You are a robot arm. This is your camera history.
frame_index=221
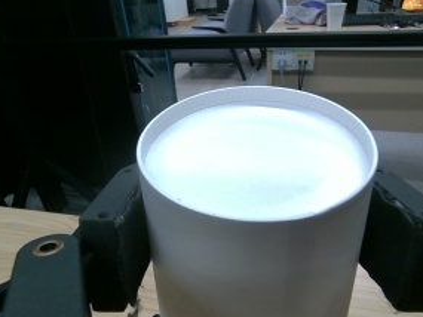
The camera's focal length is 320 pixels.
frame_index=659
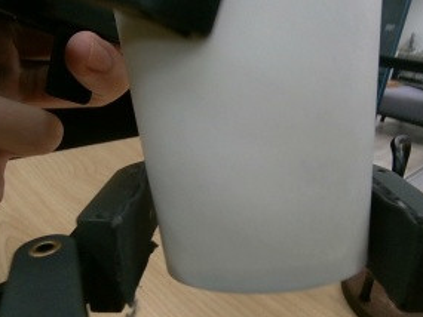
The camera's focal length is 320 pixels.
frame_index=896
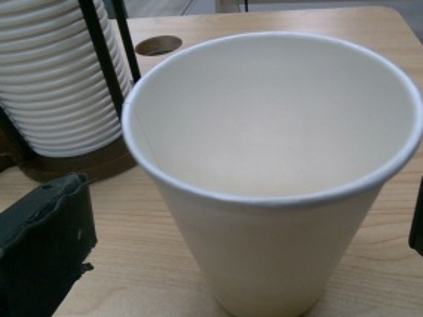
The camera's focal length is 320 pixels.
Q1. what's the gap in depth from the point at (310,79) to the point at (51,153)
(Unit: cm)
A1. 9.1

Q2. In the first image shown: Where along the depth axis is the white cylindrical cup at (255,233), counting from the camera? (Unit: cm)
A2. 5.9

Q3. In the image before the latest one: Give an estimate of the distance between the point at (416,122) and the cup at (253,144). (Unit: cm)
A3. 343.6

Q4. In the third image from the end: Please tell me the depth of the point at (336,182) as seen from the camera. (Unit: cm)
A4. 7.0

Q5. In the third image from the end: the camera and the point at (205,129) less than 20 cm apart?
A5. Yes.

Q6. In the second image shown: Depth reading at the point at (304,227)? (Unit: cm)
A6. 6.3

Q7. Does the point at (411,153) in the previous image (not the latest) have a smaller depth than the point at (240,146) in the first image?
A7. No.

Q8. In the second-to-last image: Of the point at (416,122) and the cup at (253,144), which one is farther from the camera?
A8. point at (416,122)

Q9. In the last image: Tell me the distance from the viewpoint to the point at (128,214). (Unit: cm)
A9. 17.6

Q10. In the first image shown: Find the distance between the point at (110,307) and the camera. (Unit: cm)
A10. 7.4

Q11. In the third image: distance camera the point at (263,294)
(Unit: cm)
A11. 9.9

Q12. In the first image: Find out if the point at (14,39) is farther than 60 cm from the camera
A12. Yes.

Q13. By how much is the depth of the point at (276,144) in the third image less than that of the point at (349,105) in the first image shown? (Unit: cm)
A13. 124.4

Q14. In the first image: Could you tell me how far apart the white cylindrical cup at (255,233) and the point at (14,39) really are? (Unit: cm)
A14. 145.9

